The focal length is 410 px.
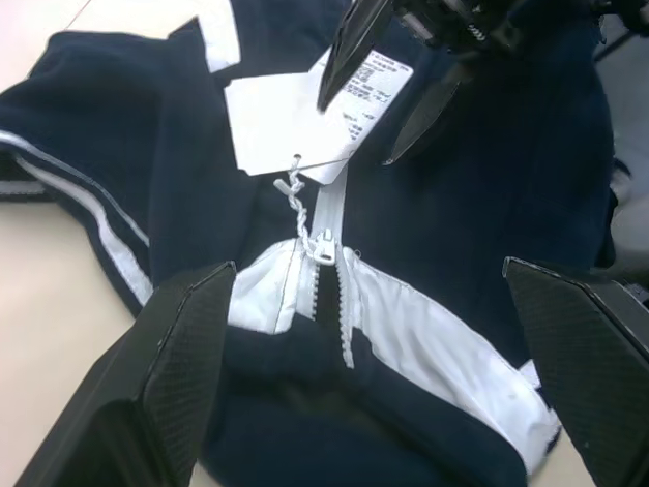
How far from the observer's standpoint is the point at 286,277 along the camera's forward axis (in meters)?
0.178

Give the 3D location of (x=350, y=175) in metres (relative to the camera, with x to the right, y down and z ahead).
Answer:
(0.015, -0.039, 0.232)

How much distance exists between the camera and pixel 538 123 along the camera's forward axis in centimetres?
20.8

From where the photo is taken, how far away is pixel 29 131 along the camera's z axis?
22.2cm

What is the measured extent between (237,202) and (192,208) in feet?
0.076

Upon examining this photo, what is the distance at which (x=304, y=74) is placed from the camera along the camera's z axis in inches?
10.53

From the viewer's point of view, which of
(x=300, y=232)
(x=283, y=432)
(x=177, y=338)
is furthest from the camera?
(x=300, y=232)

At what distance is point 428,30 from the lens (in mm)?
188

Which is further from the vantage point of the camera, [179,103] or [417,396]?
[179,103]

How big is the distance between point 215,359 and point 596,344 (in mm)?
71

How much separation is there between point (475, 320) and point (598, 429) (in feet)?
0.385

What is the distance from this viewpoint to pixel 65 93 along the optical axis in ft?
0.718

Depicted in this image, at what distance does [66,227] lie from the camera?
0.706 feet

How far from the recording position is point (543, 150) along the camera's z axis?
203mm

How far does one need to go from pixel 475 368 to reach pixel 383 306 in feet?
0.155

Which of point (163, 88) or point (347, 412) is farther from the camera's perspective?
point (163, 88)

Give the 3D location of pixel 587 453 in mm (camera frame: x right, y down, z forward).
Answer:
(47, 37, 71)

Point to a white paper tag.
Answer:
[295, 124]
